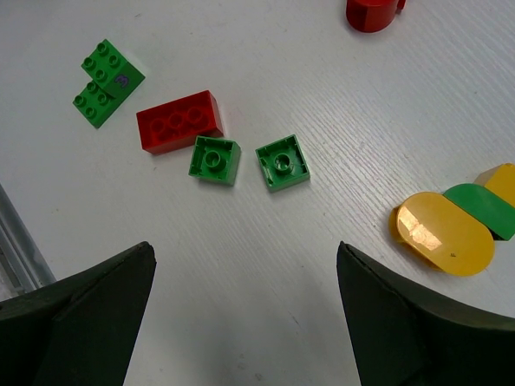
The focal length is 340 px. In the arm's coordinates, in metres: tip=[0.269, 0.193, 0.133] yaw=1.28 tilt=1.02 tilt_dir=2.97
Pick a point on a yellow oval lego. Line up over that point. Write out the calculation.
Yellow oval lego: pixel (429, 223)
Where the gripper would land: (278, 253)
Offset right in the picture: about 0.103 m
Offset up in the picture: about 0.020 m
Picture right, in the arm's axes = (cos(yaw), sin(yaw)) = (cos(1.28), sin(1.28)) = (0.287, 0.958)
Picture up, in the arm's axes = (-sin(yaw), cos(yaw)) = (-0.958, 0.287)
Move = offset right * picture right + offset up * picture up = 0.103 * (0.287, 0.958) + 0.020 * (-0.958, 0.287) = (0.010, 0.104) m
Target = tip + move = (0.269, 0.193) + (0.010, 0.104) = (0.279, 0.297) m
Length of the move = sqrt(0.010^2 + 0.104^2) = 0.104 m
Lined up before moving (within 0.02 m)? 0.104 >= 0.02, so no
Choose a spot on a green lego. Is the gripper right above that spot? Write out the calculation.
Green lego: pixel (283, 164)
Where the gripper would land: (278, 253)
Offset right in the picture: about 0.005 m
Offset up in the picture: about 0.068 m
Picture right, in the arm's axes = (cos(yaw), sin(yaw)) = (cos(1.28), sin(1.28)) = (0.287, 0.958)
Picture up, in the arm's axes = (-sin(yaw), cos(yaw)) = (-0.958, 0.287)
Move = offset right * picture right + offset up * picture up = 0.005 * (0.287, 0.958) + 0.068 * (-0.958, 0.287) = (-0.064, 0.024) m
Target = tip + move = (0.269, 0.193) + (-0.064, 0.024) = (0.205, 0.217) m
Length of the move = sqrt((-0.064)^2 + 0.024^2) = 0.068 m
Lined up (within 0.02 m)? 0.068 >= 0.02, so no
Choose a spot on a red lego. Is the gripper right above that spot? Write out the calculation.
Red lego: pixel (169, 126)
Where the gripper would land: (278, 253)
Offset right in the picture: about -0.085 m
Offset up in the picture: about 0.100 m
Picture right, in the arm's axes = (cos(yaw), sin(yaw)) = (cos(1.28), sin(1.28)) = (0.287, 0.958)
Picture up, in the arm's axes = (-sin(yaw), cos(yaw)) = (-0.958, 0.287)
Move = offset right * picture right + offset up * picture up = -0.085 * (0.287, 0.958) + 0.100 * (-0.958, 0.287) = (-0.120, -0.053) m
Target = tip + move = (0.269, 0.193) + (-0.120, -0.053) = (0.149, 0.140) m
Length of the move = sqrt((-0.120)^2 + (-0.053)^2) = 0.131 m
Lined up (within 0.02 m)? 0.131 >= 0.02, so no
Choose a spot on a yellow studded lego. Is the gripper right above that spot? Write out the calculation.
Yellow studded lego: pixel (505, 181)
Where the gripper would land: (278, 253)
Offset right in the picture: about 0.148 m
Offset up in the picture: about 0.046 m
Picture right, in the arm's axes = (cos(yaw), sin(yaw)) = (cos(1.28), sin(1.28)) = (0.287, 0.958)
Picture up, in the arm's axes = (-sin(yaw), cos(yaw)) = (-0.958, 0.287)
Move = offset right * picture right + offset up * picture up = 0.148 * (0.287, 0.958) + 0.046 * (-0.958, 0.287) = (-0.002, 0.155) m
Target = tip + move = (0.269, 0.193) + (-0.002, 0.155) = (0.267, 0.348) m
Length of the move = sqrt((-0.002)^2 + 0.155^2) = 0.155 m
Lined up (within 0.02 m)? 0.155 >= 0.02, so no
